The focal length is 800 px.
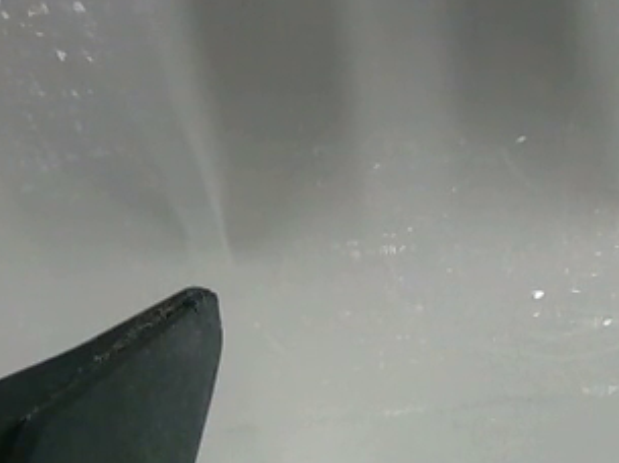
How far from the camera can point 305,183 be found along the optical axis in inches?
6.06

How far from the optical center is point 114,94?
141 mm

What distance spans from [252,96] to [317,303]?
5.6 centimetres

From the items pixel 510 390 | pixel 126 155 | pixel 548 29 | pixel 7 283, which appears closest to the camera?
pixel 548 29

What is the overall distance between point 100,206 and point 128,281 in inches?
0.84

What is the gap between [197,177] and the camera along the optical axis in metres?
0.15

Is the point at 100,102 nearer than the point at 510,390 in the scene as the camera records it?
Yes

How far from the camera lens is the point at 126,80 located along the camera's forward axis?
13.9 centimetres

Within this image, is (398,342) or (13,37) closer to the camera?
(13,37)

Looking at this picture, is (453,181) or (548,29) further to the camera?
(453,181)

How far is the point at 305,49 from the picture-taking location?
13.3 cm

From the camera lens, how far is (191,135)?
146mm

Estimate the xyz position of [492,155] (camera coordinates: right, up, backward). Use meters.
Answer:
(0.035, 0.014, -0.147)

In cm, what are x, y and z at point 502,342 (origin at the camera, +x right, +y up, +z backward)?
(4.6, -2.7, -18.7)

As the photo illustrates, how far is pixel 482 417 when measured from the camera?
21.0 centimetres

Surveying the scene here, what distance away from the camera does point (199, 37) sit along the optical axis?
132 mm

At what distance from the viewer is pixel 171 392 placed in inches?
5.13

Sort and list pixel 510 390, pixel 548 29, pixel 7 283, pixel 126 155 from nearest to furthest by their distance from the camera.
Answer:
pixel 548 29 < pixel 126 155 < pixel 7 283 < pixel 510 390

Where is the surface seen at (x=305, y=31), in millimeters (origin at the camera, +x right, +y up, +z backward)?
(0, 33, -131)

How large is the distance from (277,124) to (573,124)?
0.179 feet

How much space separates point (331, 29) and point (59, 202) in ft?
0.21

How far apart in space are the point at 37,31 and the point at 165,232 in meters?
0.05
